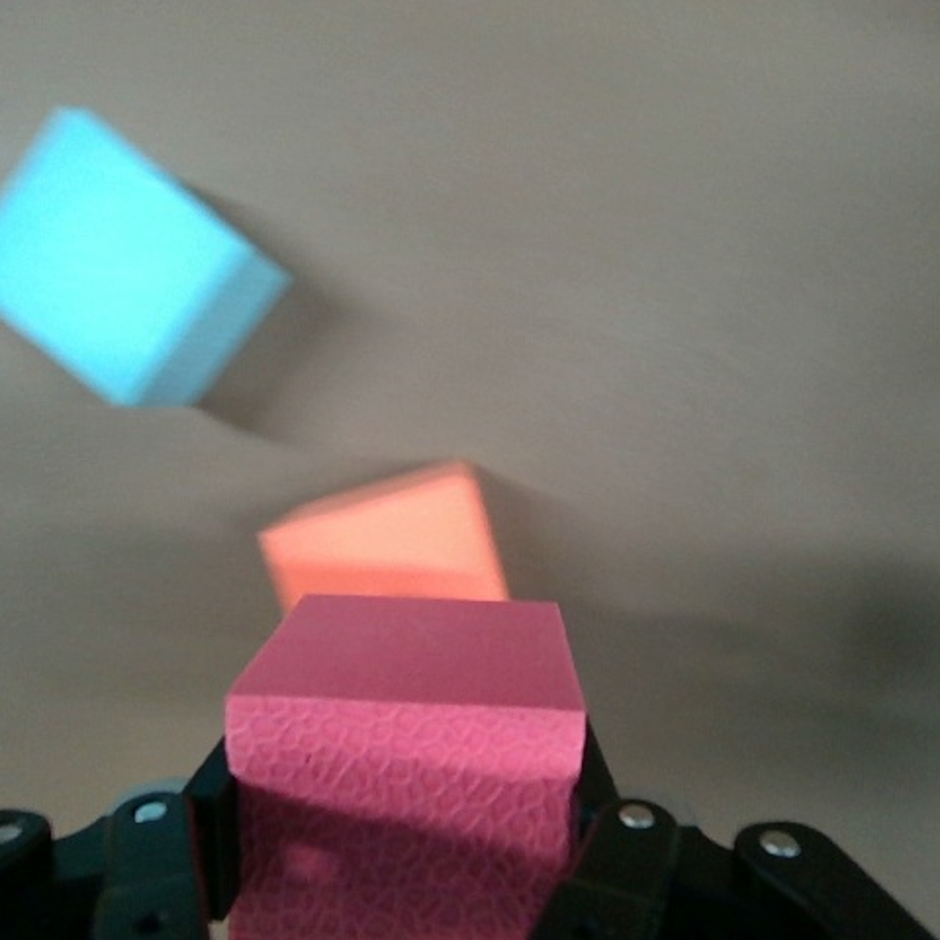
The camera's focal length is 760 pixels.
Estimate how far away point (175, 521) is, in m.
0.28
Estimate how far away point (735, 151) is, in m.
0.27
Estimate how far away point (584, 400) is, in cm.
27.6
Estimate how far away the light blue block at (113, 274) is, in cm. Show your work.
True size ≈ 6.0 cm
Opposite edges: (50, 355), (181, 187)
Size in the image = √((181 − 50)² + (355 − 187)²) = 213 px
Depth = focal length × true size / size in the image = 760 × 6.0 / 213 = 21.4 cm
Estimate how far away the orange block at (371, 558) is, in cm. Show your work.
True size ≈ 6.4 cm
Opposite edges: (274, 584), (490, 527)
Size in the image = √((490 − 274)² + (584 − 527)²) = 223 px
Depth = focal length × true size / size in the image = 760 × 6.4 / 223 = 21.8 cm
